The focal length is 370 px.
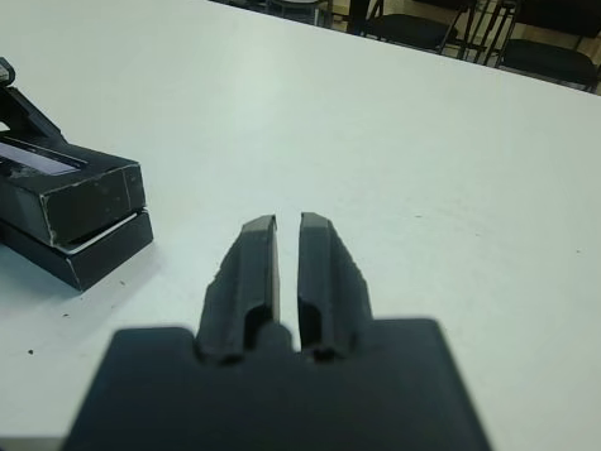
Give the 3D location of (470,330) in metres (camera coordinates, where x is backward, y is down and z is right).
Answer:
(-0.178, 0.050, 0.080)

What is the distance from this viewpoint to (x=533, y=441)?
0.142 metres

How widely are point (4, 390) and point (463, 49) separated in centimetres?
271.4

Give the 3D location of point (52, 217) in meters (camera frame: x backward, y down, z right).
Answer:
(-0.152, -0.003, -0.103)

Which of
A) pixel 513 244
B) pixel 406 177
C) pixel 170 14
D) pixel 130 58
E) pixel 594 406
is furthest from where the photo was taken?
pixel 170 14

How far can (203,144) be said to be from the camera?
28.3cm

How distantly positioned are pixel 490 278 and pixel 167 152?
0.736ft

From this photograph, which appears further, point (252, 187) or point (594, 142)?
point (594, 142)

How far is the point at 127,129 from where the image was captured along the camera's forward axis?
290mm

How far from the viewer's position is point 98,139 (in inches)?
10.78

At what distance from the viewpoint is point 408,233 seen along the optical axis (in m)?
0.228

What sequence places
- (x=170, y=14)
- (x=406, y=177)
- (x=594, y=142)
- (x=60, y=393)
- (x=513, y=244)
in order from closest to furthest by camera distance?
(x=60, y=393) < (x=513, y=244) < (x=406, y=177) < (x=594, y=142) < (x=170, y=14)

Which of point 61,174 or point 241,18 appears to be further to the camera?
point 241,18

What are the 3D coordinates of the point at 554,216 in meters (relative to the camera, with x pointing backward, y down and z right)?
(-0.256, -0.006, 0.169)

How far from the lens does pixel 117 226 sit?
17.8 cm

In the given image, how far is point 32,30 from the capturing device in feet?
1.467

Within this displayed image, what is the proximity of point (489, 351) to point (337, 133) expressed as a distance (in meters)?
0.206

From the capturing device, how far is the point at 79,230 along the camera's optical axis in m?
0.163

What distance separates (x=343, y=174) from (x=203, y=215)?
105mm

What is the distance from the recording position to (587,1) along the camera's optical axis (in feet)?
6.722

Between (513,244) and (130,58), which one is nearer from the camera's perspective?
(513,244)

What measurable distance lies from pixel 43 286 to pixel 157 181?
96 mm

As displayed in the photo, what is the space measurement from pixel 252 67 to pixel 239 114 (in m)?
0.116
